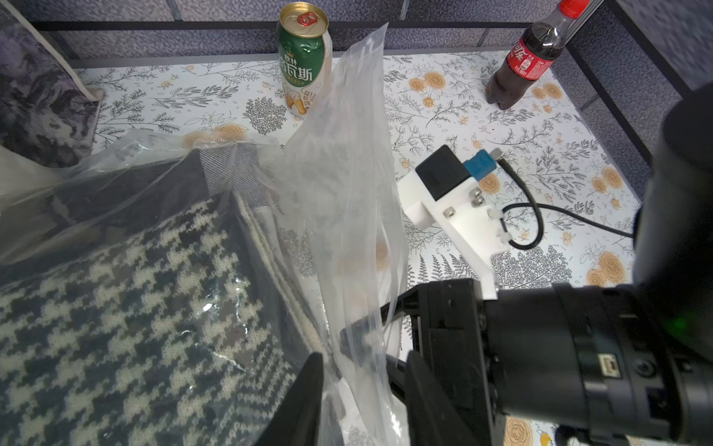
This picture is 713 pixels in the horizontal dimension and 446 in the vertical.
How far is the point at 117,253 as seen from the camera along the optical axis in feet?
0.599

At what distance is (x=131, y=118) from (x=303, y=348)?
0.356 m

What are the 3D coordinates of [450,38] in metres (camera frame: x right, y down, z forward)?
(0.187, -0.353, 0.515)

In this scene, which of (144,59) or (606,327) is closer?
(606,327)

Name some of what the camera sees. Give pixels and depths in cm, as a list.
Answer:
- houndstooth scarf (134, 308): 17.2 cm

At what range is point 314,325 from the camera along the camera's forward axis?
0.667 feet

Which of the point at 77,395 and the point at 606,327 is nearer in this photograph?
the point at 606,327

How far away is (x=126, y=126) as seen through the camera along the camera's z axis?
0.316 meters

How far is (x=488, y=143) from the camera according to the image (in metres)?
0.424

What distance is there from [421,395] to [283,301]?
143 millimetres

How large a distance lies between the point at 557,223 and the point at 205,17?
60.4 centimetres

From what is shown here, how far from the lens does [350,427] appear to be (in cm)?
24.8

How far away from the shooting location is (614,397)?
0.087 m

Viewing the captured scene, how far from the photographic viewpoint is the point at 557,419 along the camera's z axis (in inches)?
3.81

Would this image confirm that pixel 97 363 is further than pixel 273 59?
No

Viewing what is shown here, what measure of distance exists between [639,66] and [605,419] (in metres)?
0.678

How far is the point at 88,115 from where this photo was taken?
307 millimetres

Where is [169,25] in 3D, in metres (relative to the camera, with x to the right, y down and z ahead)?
(-0.272, -0.263, 0.358)
